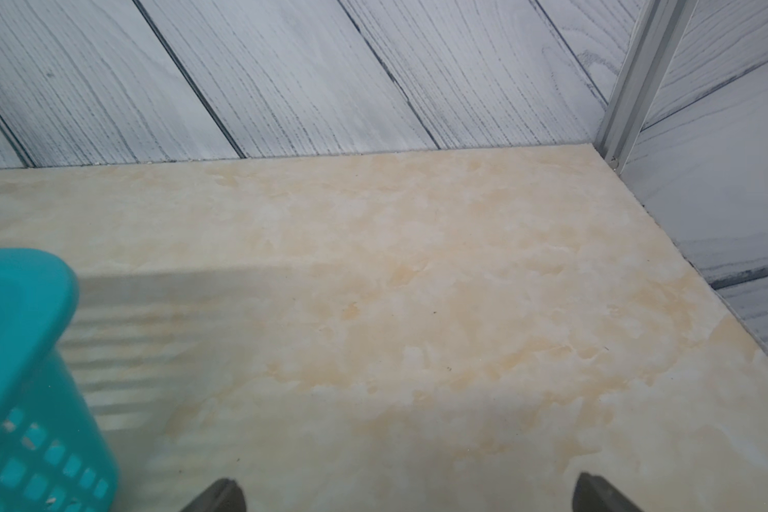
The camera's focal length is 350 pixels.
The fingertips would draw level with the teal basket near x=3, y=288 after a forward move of 3.9 centimeters.
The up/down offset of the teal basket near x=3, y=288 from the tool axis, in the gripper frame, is 3.5 centimeters up.
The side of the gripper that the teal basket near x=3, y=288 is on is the left.
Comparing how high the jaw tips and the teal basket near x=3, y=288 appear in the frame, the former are lower.
